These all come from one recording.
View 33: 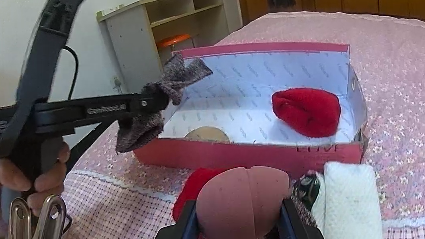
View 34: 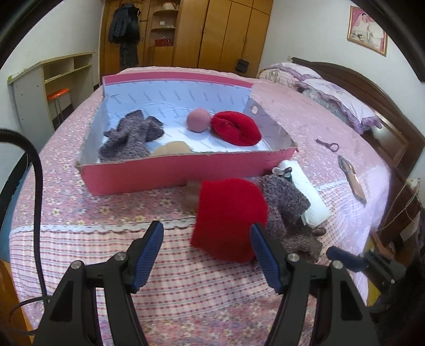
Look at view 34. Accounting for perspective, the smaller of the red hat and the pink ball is the pink ball.
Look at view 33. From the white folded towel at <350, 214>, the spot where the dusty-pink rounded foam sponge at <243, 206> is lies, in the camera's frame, 8.6 centimetres left, 2.8 centimetres up and 7.0 centimetres back.
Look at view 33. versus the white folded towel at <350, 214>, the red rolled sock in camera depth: farther
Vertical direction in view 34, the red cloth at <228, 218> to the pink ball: up.
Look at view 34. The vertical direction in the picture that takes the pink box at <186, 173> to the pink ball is up.
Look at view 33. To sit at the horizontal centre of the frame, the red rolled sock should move left.
